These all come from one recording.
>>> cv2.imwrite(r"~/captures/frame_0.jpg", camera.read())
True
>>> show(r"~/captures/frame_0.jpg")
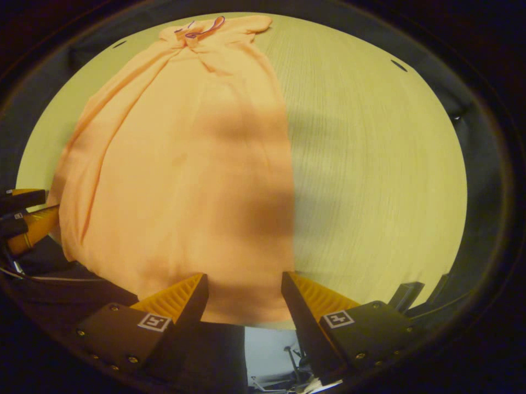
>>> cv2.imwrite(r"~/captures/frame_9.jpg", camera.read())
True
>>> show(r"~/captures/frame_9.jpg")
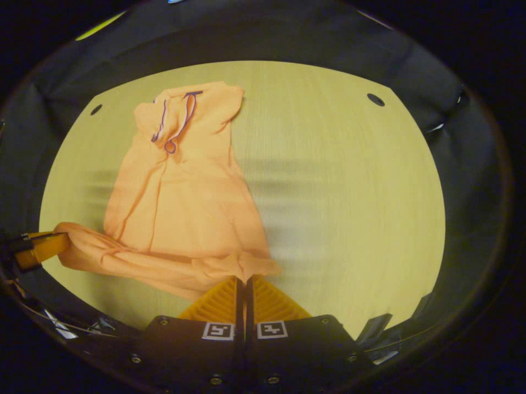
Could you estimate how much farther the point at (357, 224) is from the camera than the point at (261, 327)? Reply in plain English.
16.1 centimeters farther.
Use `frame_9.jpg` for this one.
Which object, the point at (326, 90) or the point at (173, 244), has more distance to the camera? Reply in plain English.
The point at (326, 90) lies farther out.
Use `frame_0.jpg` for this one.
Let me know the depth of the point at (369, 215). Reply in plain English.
Its depth is about 13.3 centimeters.
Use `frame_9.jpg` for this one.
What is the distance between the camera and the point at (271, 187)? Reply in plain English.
The point at (271, 187) sits about 23.8 centimeters away.
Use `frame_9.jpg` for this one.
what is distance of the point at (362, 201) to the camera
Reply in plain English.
I'd estimate 23.4 centimeters.
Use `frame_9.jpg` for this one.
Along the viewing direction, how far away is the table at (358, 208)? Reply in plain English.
23.1 centimeters.
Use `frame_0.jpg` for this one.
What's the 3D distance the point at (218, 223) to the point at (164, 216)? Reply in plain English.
Approximately 4.5 centimeters.
